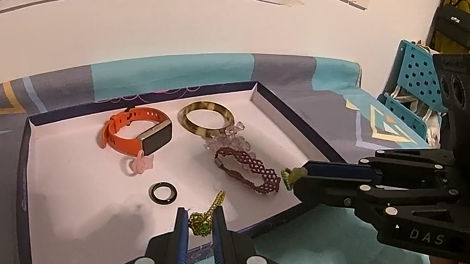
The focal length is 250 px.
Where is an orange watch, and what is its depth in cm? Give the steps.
Position in the image: (151, 140)
Edge pixels: (104, 124), (171, 138)
Apparent span = √((171 - 104)² + (138 - 124)²) = 68 px
Physical span ≈ 7.0 cm
Depth = focal length · physical span / apparent span = 250 · 7.0 / 68 = 25.7 cm
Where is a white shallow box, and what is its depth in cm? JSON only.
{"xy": [87, 216], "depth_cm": 18.6}
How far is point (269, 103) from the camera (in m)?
0.326
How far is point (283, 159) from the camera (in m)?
0.271
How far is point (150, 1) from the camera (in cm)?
28.4
